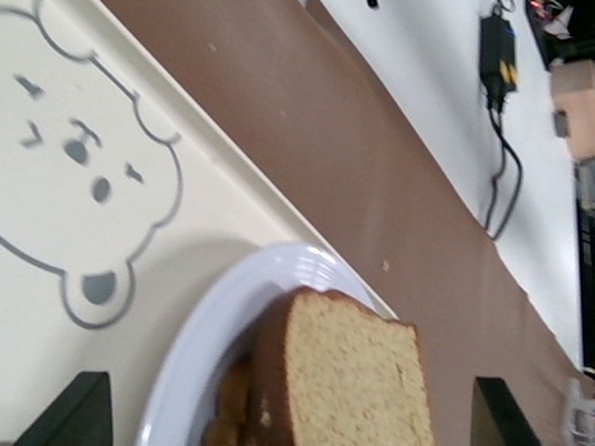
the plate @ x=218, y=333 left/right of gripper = left
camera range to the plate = 25 cm
